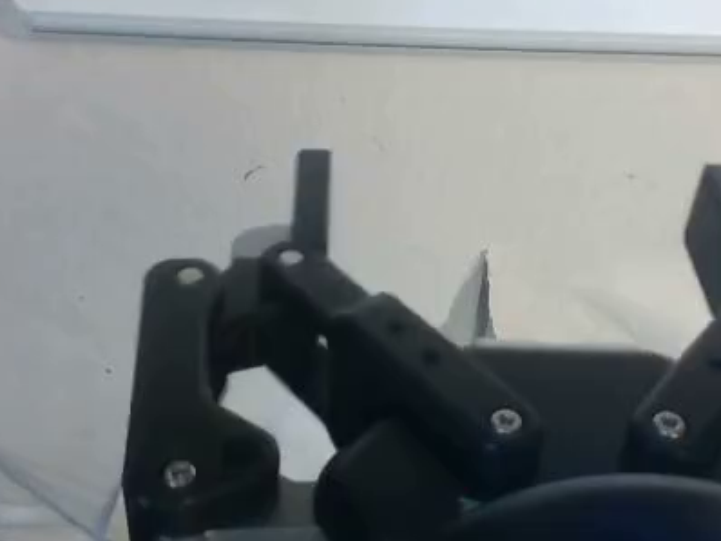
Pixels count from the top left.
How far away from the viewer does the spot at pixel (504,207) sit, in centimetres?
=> roughly 67.4 cm
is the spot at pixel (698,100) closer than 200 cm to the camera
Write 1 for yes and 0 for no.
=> 1
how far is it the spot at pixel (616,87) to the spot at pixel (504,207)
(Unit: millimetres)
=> roughly 101 mm
